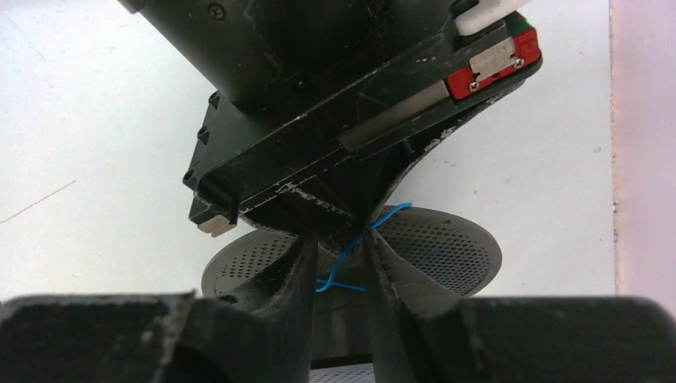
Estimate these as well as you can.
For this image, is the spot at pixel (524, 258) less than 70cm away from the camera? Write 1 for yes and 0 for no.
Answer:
1
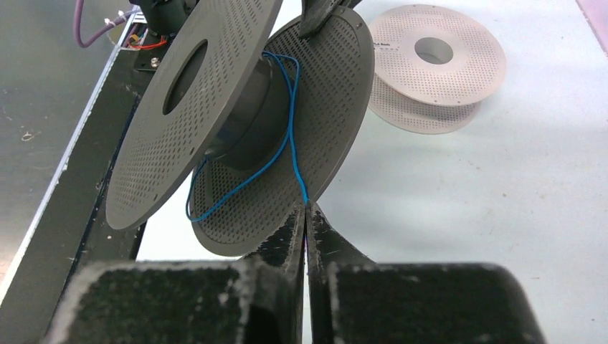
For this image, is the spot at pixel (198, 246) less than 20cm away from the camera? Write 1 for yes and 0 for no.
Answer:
0
